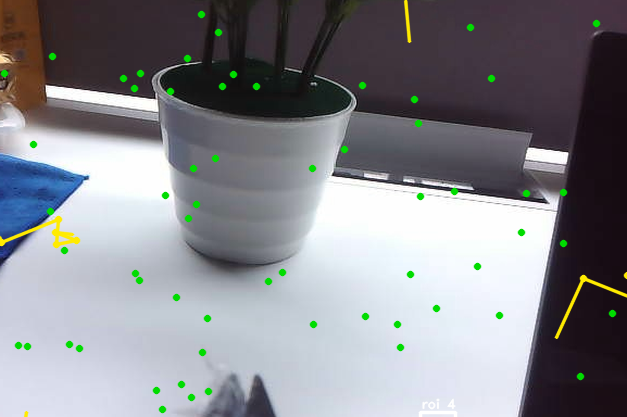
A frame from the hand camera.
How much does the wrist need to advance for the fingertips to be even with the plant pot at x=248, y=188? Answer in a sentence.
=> I'd say 24.9 cm.
